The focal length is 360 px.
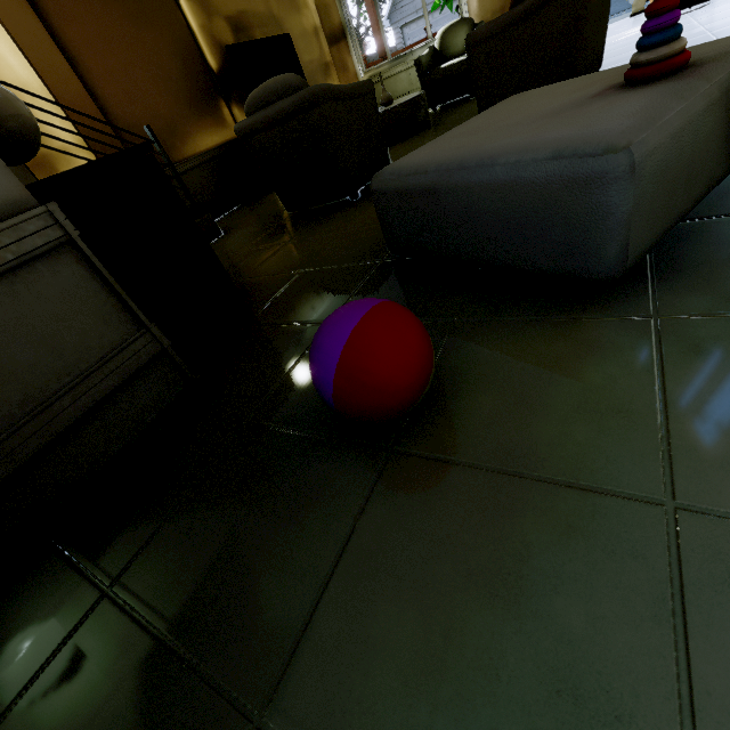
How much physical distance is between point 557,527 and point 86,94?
504cm

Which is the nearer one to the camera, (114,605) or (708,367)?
(708,367)

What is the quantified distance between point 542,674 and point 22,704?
93cm

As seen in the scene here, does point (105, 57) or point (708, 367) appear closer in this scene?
point (708, 367)

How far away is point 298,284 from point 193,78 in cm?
433

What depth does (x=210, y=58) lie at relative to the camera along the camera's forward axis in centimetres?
458

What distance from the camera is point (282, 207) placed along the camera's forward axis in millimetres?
3732

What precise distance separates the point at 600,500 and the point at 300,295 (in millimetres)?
1444

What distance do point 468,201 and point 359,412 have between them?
29.6 inches

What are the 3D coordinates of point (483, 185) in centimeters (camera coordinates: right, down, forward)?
(33, -51, 103)

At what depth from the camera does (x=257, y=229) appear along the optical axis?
3291mm

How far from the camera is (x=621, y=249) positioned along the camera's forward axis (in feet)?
2.90

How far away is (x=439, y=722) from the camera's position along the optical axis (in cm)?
47

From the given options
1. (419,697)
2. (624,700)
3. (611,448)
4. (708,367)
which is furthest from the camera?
(708,367)

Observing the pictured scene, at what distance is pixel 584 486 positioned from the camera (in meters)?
0.63

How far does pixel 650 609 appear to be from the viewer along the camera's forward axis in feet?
1.59

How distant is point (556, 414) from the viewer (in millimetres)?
763

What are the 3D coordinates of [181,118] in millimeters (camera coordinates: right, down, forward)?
(-2163, -2918, 4312)

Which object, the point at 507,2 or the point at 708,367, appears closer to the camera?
the point at 708,367

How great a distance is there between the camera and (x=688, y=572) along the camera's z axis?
50 cm

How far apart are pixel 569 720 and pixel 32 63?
16.9 feet

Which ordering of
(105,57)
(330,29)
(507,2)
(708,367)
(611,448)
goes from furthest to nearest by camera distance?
(330,29) > (507,2) > (105,57) > (708,367) > (611,448)

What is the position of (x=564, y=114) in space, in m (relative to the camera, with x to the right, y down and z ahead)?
(0.58, -0.73, 1.07)
